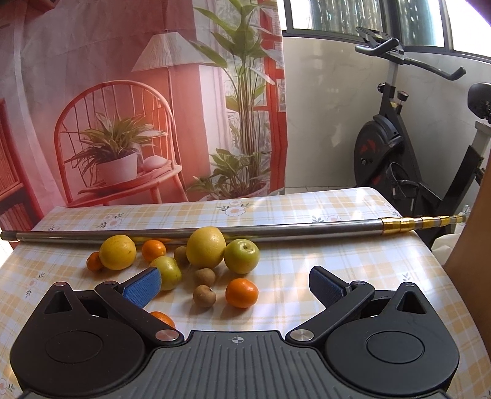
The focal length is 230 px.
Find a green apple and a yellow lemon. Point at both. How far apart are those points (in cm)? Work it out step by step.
Green apple: at (241, 256), depth ≈ 28.9 cm
Yellow lemon: at (117, 252), depth ≈ 30.5 cm
Offset across the image ≈ 18.3 cm
Depth offset = 30.5 - 28.9 = 1.6 cm
Distance = √(offset across the image² + depth offset²) = √(18.3² + 1.6²) = 18.4 cm
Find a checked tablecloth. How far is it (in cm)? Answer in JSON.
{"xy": [353, 270], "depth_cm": 28.5}
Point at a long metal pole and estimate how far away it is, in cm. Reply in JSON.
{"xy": [276, 232], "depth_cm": 34.1}
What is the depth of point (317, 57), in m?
1.007
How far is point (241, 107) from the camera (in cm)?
79.2
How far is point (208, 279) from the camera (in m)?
0.286
